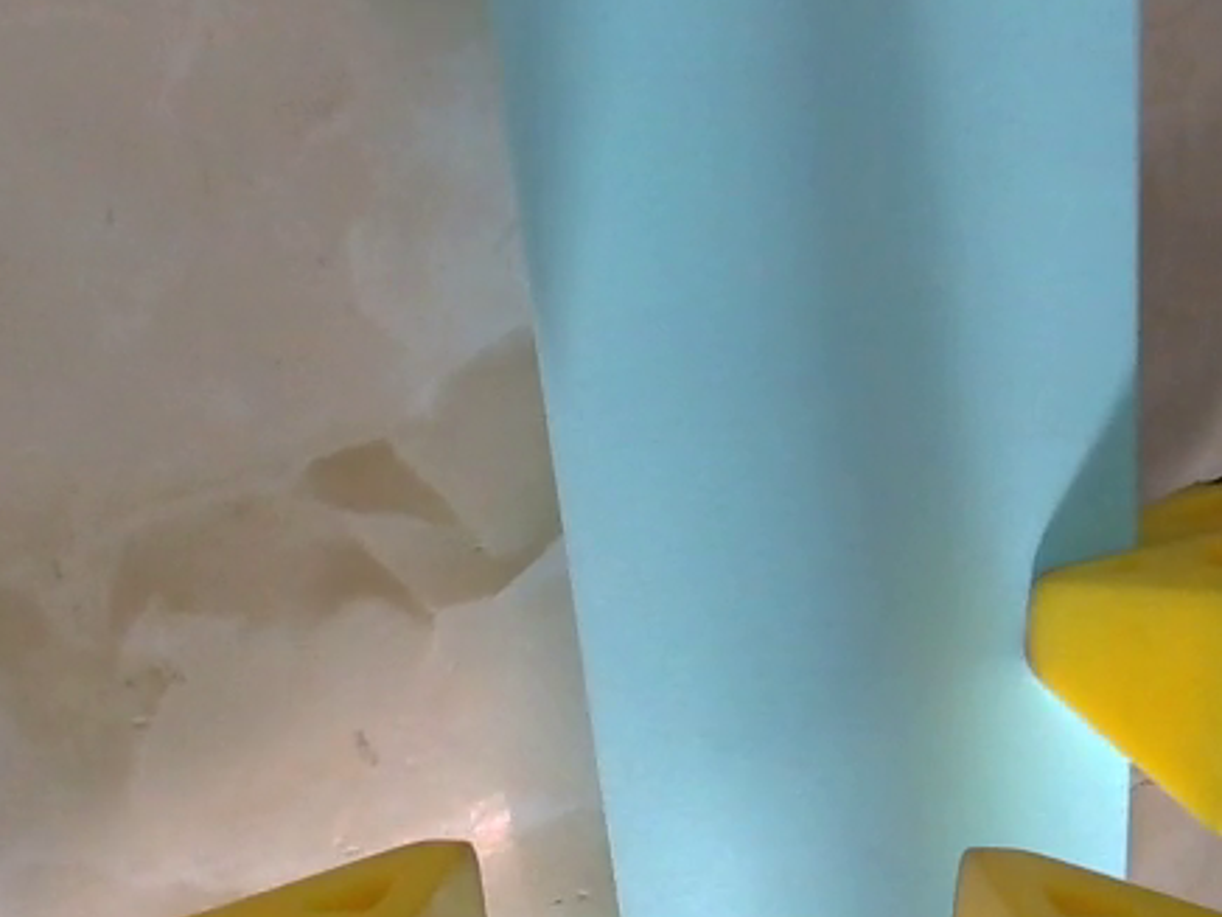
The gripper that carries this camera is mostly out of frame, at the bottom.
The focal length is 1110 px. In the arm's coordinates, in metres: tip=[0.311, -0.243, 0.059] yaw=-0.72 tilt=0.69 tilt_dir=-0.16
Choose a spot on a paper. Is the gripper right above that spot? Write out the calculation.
Paper: at (842, 520)
Where the gripper would land: (514, 759)
Gap right in the image ≈ 0.043 m
Gap up in the image ≈ 0.026 m
Image right, in the arm's axes = (cos(yaw), sin(yaw)) = (cos(-0.72), sin(-0.72)) = (0.752, -0.659)
Image up, in the arm's axes = (-sin(yaw), cos(yaw)) = (0.659, 0.752)
Move = gap right × image right + gap up × image up = 0.043 × (0.752, -0.659) + 0.026 × (0.659, 0.752) = (0.049, -0.009) m
Target = tip + move = (0.311, -0.243) + (0.049, -0.009) = (0.360, -0.252) m
Length of the move = √(0.049² + (-0.009)²) = 0.050 m
Lined up (within 0.02 m)? 0.050 ≥ 0.02, so no
